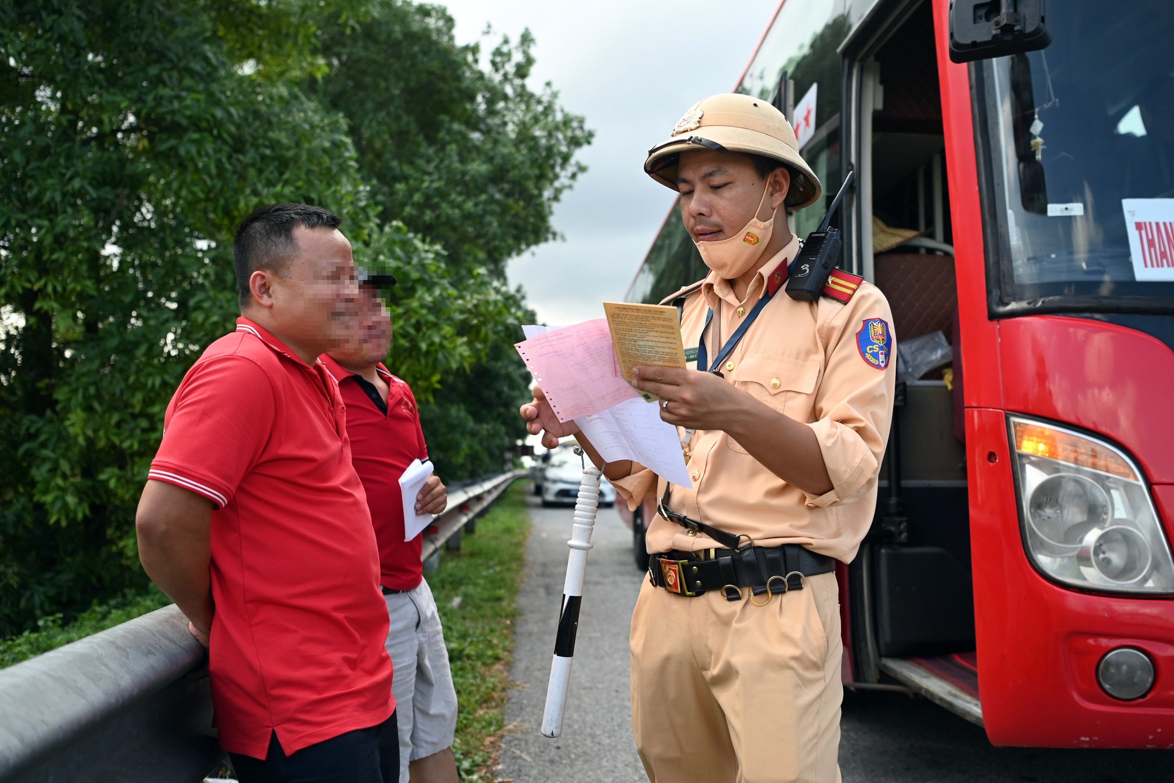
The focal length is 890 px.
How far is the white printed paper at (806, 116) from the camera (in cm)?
450.8
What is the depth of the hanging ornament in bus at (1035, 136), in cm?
281.4
